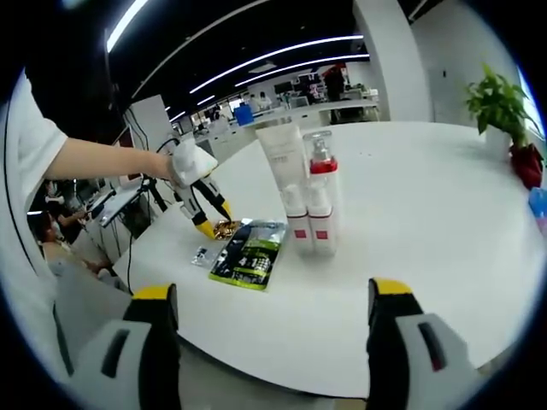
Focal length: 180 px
The z-distance from the camera to pixel (306, 269) is 0.245 meters.
Pixel (124, 177) appears at a camera distance of 0.626 meters.
The front-to-back separation from pixel (180, 232) back to pixel (349, 102) is 1.847 meters.
Of the two, pixel (293, 104) and pixel (379, 114), the farther is pixel (293, 104).
The camera sees pixel (345, 206) at a depth of 0.335 meters.
